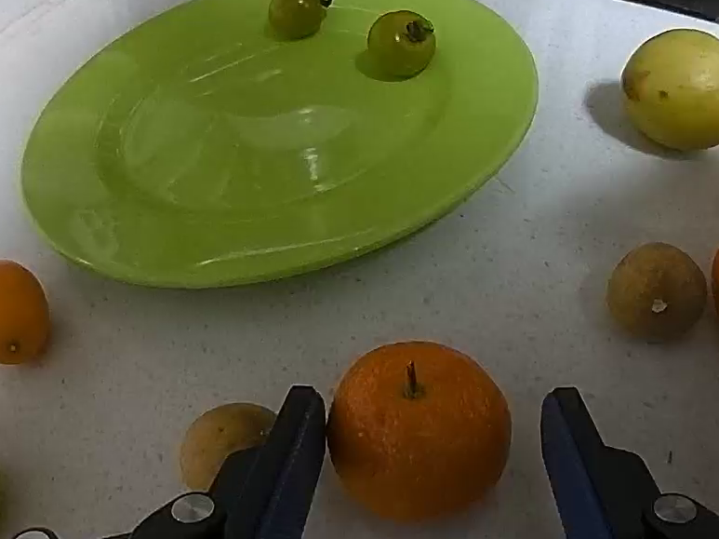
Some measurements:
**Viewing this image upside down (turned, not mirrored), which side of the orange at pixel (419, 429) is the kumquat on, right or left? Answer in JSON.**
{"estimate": "right"}

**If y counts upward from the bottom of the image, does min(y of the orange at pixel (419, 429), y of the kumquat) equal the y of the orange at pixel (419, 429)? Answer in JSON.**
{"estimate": "yes"}

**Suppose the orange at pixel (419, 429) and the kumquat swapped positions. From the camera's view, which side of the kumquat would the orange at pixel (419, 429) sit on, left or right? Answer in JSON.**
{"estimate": "left"}

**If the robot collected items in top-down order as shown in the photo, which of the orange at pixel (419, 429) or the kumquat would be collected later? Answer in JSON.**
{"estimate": "the orange"}

